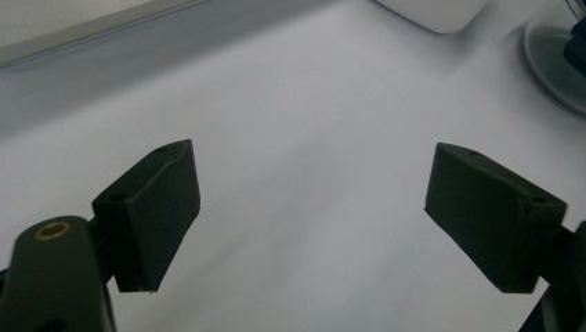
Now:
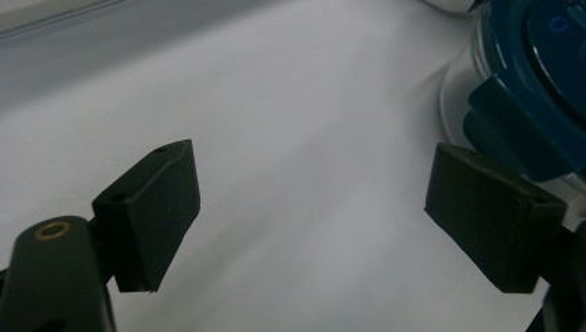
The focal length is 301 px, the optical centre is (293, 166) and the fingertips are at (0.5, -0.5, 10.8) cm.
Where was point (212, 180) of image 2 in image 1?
[212, 181]
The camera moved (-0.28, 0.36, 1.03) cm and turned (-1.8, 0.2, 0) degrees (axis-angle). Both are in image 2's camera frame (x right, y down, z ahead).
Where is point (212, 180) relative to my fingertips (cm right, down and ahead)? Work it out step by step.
Match in image 1: (212, 181)
Lens distortion: small
With the camera's turn undone = (212, 181) rotated by (1.8, -0.2, 0) degrees = (211, 172)
Parallax in y = 172 - 180 = -8 px, too small to triangulate
Estimated depth ≈ 15.6 cm
Right of the camera = (x - centre x) · depth / focal length = (212 - 293) · 15.6 / 301 = -4.2 cm
Down from the camera = (y - centre y) · depth / focal length = (180 - 166) · 15.6 / 301 = 0.7 cm
From the fingertips = (right, down, depth) - fingertips = (-4.2, 0.7, 15.6) - (0.5, -0.5, 10.8) = (-4.7, 1.2, 4.8) cm
Between the fingers? no
